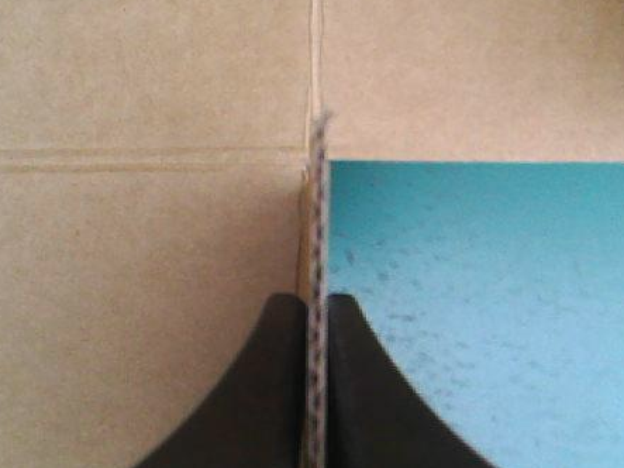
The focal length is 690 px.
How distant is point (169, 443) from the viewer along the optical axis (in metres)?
0.077

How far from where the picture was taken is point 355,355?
0.098 meters

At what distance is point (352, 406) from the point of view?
8.6 cm

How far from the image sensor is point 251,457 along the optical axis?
2.94 inches

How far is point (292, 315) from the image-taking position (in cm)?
11.0

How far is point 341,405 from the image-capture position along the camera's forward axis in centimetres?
8.7

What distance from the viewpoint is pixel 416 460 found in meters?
0.075

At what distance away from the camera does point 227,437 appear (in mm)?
79

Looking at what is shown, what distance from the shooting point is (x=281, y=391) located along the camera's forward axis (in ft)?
0.291
